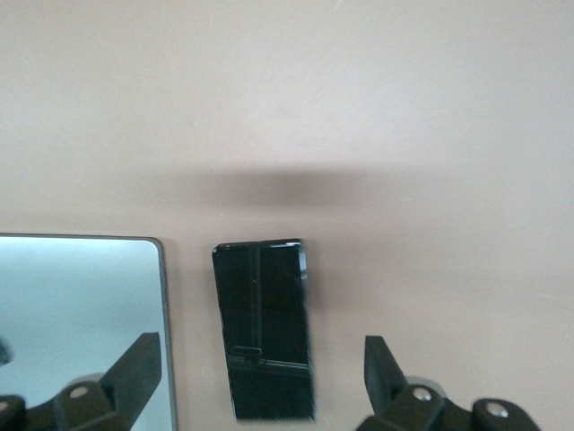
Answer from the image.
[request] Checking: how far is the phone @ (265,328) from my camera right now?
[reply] 0.286 m
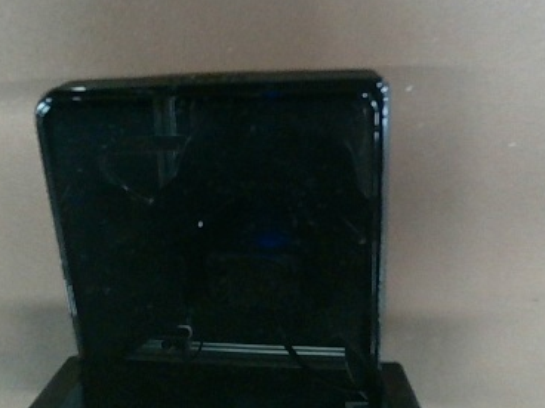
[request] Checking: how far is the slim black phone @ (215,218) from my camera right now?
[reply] 0.120 m
